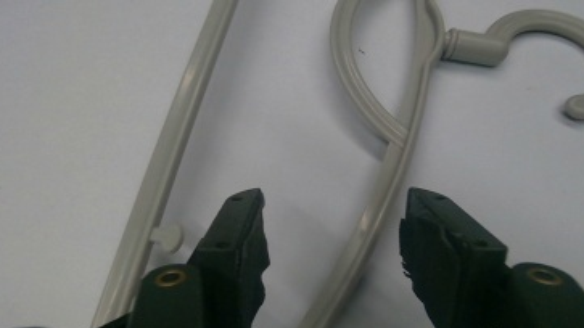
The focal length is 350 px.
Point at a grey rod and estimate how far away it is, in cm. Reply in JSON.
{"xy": [129, 262], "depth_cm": 12.9}
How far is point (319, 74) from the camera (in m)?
0.16
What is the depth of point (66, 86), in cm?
16.6
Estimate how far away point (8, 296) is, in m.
0.13
